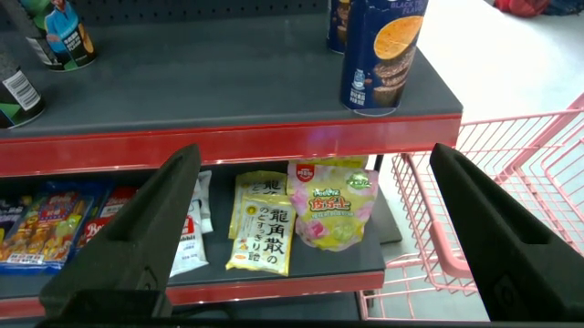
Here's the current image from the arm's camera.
the yellow packet at [260, 223] estimated length (inches): 6.9
width of the yellow packet at [260, 223] in scene (inches): 4.6
